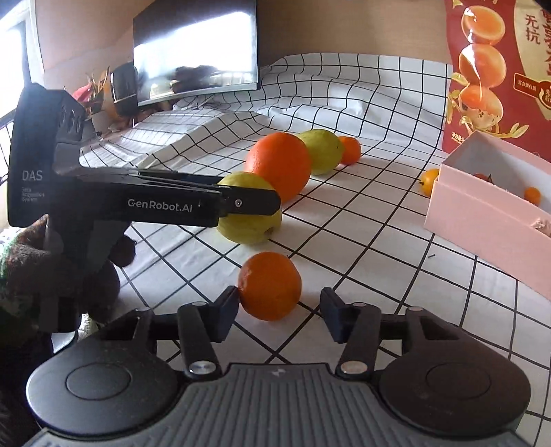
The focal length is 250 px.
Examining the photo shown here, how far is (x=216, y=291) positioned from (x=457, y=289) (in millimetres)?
186

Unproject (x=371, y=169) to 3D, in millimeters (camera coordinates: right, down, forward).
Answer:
(127, -86, 328)

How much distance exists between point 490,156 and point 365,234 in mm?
252

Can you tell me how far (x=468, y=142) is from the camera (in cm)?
24.2

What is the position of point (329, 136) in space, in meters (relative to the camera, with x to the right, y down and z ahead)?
(0.060, -0.114, 0.288)

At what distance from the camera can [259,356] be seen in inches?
5.66

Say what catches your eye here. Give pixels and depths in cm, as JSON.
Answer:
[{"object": "small orange", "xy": [270, 285], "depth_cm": 13.3}]

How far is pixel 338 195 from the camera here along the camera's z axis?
0.923 feet

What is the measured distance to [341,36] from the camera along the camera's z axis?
42.6cm

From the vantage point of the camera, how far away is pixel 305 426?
0.123ft

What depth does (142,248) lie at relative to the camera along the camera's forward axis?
24.2 centimetres

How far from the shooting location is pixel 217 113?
1.701 feet

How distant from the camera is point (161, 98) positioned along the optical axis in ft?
2.441

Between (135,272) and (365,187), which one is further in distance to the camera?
(365,187)

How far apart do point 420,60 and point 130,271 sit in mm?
561

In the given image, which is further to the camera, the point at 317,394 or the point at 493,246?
the point at 493,246

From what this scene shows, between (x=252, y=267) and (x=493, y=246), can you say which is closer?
(x=252, y=267)

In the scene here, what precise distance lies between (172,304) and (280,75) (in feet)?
1.851
